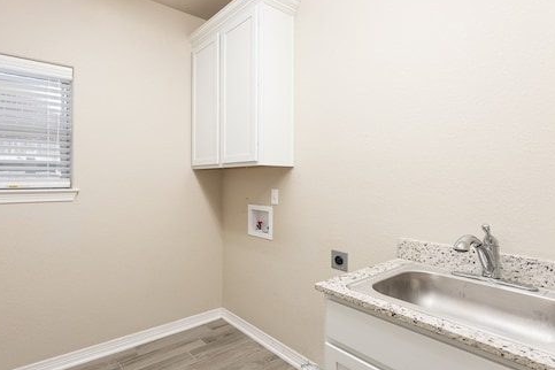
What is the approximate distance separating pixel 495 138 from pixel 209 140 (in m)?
1.80

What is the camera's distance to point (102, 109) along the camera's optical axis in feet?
6.94

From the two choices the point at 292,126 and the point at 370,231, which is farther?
the point at 292,126

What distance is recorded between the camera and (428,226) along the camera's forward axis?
1.57m

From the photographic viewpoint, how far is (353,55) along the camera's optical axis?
182 centimetres

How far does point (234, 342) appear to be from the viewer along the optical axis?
7.97ft

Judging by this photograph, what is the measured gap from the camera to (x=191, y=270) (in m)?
2.66

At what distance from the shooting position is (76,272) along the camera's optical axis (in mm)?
2039

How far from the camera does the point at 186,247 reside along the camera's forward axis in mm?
2624

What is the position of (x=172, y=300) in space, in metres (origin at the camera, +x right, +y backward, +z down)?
(-0.91, -2.55, 0.99)

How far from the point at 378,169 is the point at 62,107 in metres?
2.14

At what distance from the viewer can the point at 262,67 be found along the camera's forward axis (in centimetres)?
197

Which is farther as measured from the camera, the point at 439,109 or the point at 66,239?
the point at 66,239

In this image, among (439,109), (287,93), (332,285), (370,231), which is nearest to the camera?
(332,285)

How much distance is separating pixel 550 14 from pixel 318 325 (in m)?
1.93

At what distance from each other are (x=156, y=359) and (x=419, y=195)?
208 cm

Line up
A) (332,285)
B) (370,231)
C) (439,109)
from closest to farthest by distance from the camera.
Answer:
1. (332,285)
2. (439,109)
3. (370,231)

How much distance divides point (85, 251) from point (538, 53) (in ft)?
8.88

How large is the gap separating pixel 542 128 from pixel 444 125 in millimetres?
340

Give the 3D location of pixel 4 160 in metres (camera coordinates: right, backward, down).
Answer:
(-1.77, -1.77, -0.16)

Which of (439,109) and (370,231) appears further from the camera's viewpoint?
(370,231)

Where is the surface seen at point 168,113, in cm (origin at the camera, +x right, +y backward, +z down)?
(-94, -248, -61)

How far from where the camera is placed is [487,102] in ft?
4.51
